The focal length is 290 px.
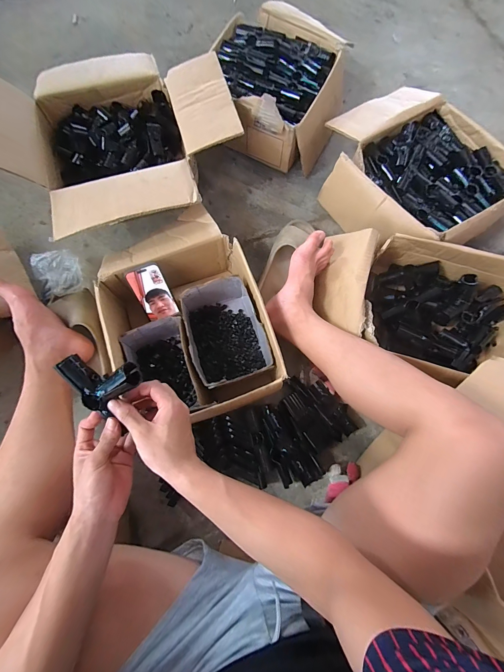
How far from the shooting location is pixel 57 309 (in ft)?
2.02

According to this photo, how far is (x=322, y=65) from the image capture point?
0.76 m

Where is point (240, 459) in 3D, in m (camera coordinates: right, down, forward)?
(-0.022, 0.238, 0.555)

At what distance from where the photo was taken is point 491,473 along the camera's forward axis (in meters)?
0.34

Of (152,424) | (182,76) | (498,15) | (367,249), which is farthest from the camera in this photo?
(498,15)

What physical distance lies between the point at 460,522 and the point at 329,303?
0.42m

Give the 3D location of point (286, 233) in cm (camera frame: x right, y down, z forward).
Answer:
(8.3, -24.5, 68.9)

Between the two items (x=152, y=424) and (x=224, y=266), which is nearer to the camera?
(x=152, y=424)

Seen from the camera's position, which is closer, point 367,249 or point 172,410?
point 172,410

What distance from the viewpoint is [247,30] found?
31.03 inches

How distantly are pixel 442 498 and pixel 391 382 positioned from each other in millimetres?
157

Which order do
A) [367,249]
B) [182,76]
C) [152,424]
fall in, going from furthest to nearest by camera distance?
[182,76]
[367,249]
[152,424]

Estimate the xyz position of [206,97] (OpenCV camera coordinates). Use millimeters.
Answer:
(-106, -552, 664)

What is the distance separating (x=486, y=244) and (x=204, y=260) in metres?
0.77

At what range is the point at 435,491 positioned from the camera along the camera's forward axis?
0.36 metres

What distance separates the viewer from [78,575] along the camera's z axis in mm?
338

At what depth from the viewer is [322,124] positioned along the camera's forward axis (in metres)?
0.76

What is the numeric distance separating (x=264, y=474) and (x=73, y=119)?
916 millimetres

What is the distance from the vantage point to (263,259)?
72.1 cm

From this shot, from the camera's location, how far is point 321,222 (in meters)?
0.77

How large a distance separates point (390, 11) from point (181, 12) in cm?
72.6

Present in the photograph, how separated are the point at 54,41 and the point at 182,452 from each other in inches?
52.62

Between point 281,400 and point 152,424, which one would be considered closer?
point 152,424
